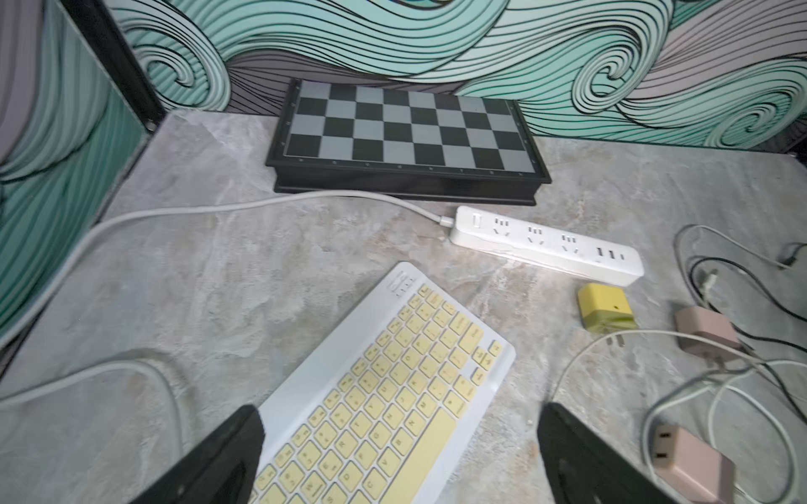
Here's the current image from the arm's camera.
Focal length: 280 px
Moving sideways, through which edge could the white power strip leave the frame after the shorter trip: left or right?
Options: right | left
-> right
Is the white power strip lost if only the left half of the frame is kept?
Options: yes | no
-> yes
